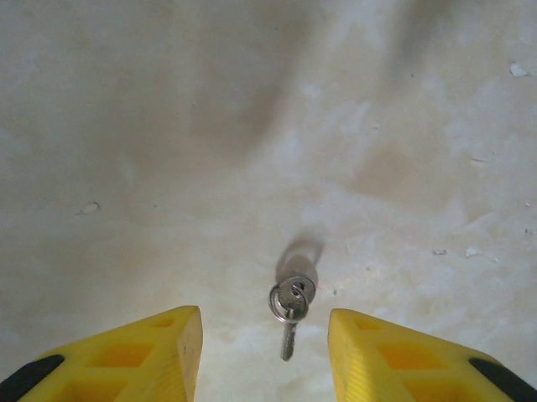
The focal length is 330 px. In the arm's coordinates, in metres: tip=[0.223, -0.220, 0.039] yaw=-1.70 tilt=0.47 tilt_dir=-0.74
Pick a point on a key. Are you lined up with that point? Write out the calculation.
Key: at (290, 311)
Going straight down, the gripper lands at: (244, 291)
Offset right in the picture ≈ 0.016 m
Offset up in the picture ≈ -0.007 m
Picture right, in the arm's axes = (cos(yaw), sin(yaw)) = (cos(-1.70), sin(-1.70)) = (-0.129, -0.992)
Picture up, in the arm's axes = (-sin(yaw), cos(yaw)) = (0.992, -0.129)
Move = offset right × picture right + offset up × picture up = 0.016 × (-0.129, -0.992) + (-0.007) × (0.992, -0.129) = (-0.009, -0.015) m
Goal = tip + move = (0.223, -0.220) + (-0.009, -0.015) = (0.214, -0.235) m
Length of the move = √((-0.009)² + (-0.015)²) = 0.017 m
Lined up (within 0.02 m)? 0.017 < 0.02, so yes
